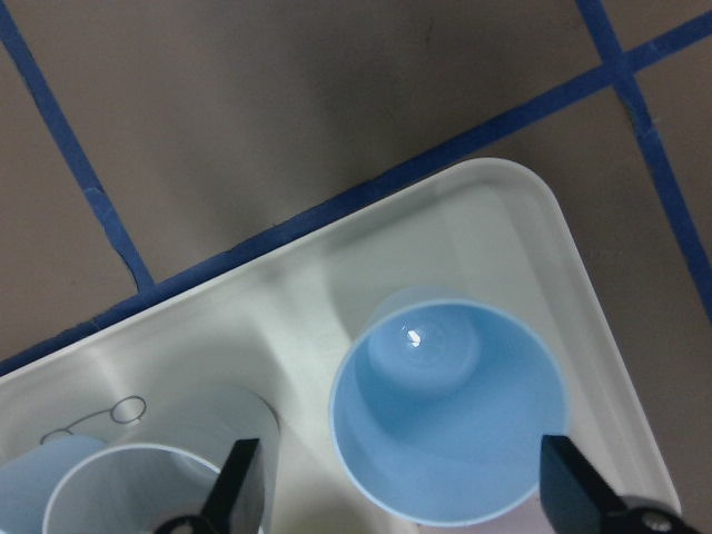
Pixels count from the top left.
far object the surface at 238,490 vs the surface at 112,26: surface at 112,26
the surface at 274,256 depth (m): 0.240
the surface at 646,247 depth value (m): 0.243
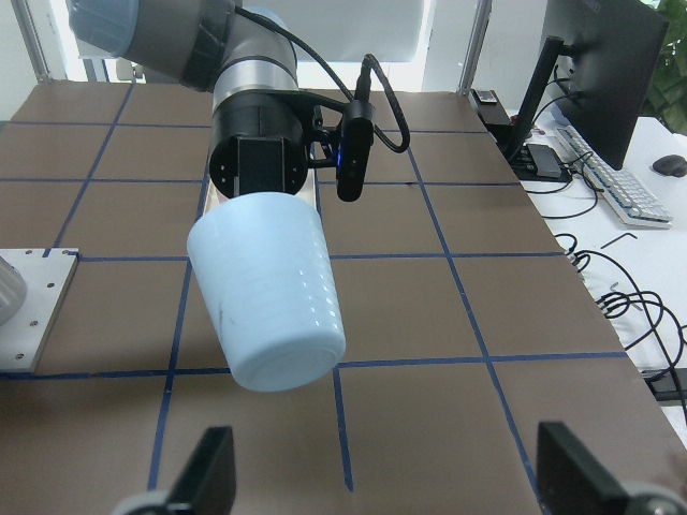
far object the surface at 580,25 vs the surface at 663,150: surface at 663,150
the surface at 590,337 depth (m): 0.828
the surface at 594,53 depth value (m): 1.120
